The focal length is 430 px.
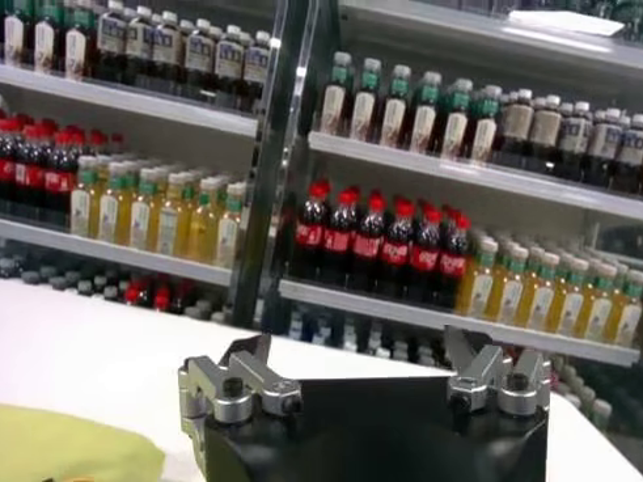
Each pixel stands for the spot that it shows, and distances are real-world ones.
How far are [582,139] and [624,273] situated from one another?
338mm

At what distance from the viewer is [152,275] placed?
47.54 inches

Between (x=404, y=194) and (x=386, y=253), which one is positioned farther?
(x=404, y=194)

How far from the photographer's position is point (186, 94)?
105.8cm

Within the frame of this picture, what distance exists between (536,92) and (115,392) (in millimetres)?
1235

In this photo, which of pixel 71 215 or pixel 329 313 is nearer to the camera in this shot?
pixel 71 215

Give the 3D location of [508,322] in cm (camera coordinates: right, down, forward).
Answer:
(45.4, 19.8, 100.6)

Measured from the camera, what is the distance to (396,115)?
100.8cm

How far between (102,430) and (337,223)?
2.567 feet

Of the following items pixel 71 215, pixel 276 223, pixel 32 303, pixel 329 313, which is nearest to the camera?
pixel 32 303

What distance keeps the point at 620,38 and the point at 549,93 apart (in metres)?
0.228

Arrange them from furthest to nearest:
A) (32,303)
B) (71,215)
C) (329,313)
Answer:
(329,313), (71,215), (32,303)

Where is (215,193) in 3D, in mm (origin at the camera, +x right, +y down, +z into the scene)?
(-255, -116, 1060)

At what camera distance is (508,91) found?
116.2 cm

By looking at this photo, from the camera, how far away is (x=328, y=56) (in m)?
1.024

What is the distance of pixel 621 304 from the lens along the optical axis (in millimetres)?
970

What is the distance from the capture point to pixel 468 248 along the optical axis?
104.7 cm

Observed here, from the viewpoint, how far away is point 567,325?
98.8 cm

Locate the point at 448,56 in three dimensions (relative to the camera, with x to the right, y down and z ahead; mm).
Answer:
(335, -483, 1104)

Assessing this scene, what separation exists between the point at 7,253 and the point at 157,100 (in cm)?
64.2

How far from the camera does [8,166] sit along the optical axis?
3.497 feet

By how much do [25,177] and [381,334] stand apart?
3.225ft
